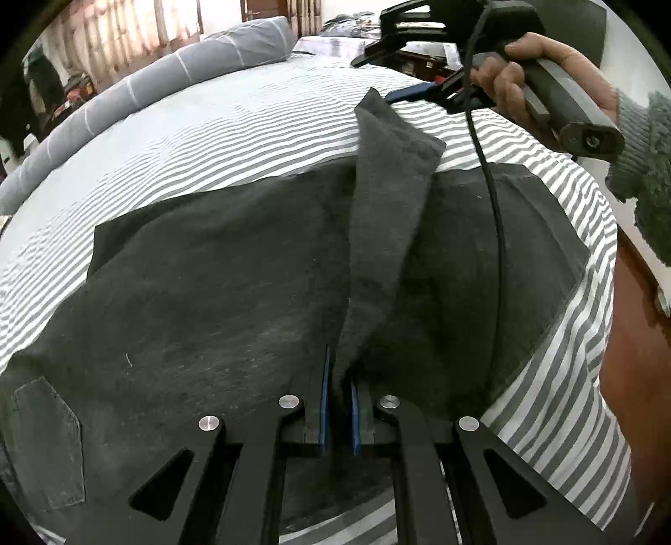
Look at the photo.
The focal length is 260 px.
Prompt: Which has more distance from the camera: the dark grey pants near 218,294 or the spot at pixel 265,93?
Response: The spot at pixel 265,93

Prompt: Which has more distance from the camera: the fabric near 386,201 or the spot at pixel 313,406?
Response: The fabric near 386,201

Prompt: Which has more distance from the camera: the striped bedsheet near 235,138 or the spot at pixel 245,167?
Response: The striped bedsheet near 235,138

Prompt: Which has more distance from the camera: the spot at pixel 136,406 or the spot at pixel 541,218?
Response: The spot at pixel 541,218

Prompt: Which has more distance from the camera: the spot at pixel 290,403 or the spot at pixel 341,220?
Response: The spot at pixel 341,220

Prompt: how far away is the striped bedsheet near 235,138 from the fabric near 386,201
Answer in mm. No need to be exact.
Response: 218 millimetres

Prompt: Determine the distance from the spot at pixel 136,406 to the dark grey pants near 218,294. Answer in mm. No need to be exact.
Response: 92 millimetres

